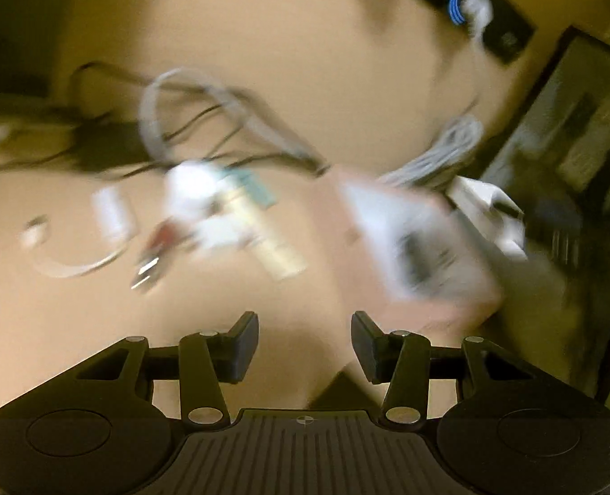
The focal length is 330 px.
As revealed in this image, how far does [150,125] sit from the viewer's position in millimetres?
302

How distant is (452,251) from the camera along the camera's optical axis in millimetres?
437

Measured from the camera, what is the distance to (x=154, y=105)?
1.187ft

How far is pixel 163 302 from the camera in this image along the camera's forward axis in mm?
251

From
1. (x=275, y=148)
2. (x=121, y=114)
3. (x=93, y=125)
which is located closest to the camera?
(x=93, y=125)

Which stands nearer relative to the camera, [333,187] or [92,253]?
[92,253]

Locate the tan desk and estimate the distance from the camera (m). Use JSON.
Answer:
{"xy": [77, 344], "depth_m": 0.192}

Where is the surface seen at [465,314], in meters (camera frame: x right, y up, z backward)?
(0.178, -0.075, -0.345)

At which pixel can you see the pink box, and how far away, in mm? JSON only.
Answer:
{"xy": [411, 238], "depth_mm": 451}

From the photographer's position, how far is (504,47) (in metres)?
0.369

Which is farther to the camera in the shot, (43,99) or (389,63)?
(389,63)

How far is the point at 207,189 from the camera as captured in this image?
31.0 centimetres

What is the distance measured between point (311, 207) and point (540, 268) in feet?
0.991

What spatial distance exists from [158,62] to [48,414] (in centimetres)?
38.5

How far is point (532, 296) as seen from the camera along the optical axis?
351 mm

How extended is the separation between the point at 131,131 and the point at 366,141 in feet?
1.035

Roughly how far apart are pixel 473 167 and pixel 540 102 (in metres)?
0.148

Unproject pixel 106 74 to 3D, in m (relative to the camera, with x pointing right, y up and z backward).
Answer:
(-0.233, 0.201, -0.312)

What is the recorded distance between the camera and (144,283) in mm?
255
